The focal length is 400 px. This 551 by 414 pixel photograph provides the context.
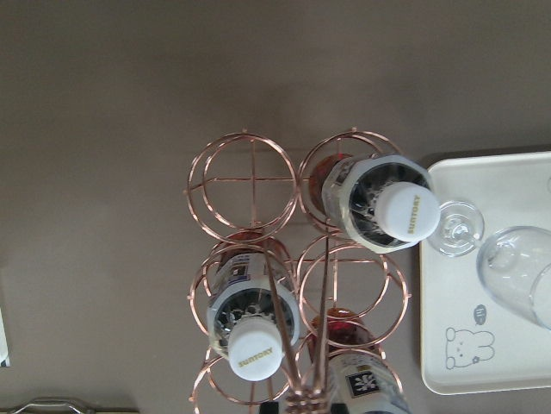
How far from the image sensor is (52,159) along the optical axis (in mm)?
475

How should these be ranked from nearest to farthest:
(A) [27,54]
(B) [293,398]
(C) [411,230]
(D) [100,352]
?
(B) [293,398] < (C) [411,230] < (A) [27,54] < (D) [100,352]

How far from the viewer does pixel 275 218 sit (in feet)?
1.626

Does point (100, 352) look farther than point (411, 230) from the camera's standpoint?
Yes

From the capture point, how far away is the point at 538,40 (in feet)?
1.544

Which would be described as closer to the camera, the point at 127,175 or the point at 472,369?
the point at 127,175

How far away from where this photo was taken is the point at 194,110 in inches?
18.51

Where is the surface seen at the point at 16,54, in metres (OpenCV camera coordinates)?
(-0.293, -0.174, 0.450)

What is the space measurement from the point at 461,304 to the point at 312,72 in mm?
358

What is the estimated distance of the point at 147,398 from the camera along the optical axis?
1.790ft

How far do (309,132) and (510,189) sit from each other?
0.264m

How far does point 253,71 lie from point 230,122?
0.064 metres

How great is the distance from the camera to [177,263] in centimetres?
50.8

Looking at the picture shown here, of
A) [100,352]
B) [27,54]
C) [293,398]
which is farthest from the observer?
[100,352]

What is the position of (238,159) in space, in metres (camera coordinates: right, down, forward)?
(-0.046, -0.060, 0.485)

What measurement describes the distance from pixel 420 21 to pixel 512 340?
436 mm

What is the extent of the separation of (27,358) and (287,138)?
44.5 cm

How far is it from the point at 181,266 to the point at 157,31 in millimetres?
280

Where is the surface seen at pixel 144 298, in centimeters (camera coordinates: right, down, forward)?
(-17.0, 11.5, 51.6)

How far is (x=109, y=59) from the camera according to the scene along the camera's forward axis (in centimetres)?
45.4

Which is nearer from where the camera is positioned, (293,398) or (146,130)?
(293,398)

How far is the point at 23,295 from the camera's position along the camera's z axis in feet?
1.668

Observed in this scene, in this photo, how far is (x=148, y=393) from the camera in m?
0.544
